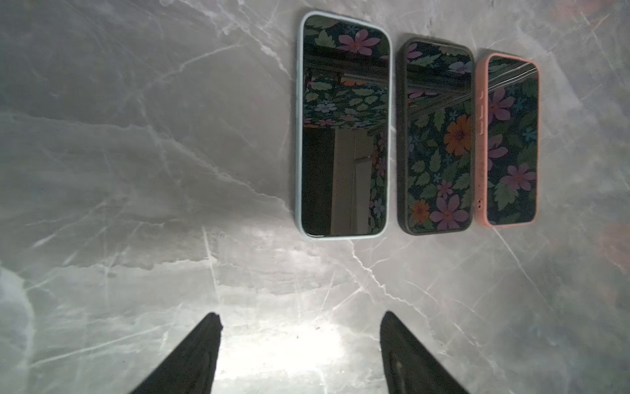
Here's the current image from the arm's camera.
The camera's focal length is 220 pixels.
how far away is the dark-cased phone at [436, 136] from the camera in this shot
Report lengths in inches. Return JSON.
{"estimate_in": 7.3}
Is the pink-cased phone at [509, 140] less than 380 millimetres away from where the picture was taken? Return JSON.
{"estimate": true}
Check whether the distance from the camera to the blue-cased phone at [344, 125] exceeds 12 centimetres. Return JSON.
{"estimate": true}
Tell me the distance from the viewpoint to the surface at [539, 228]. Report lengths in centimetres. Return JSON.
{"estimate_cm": 24.1}
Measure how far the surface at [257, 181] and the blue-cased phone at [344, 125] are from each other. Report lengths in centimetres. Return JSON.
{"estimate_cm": 7.7}
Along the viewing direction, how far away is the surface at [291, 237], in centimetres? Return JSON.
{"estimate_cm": 16.2}
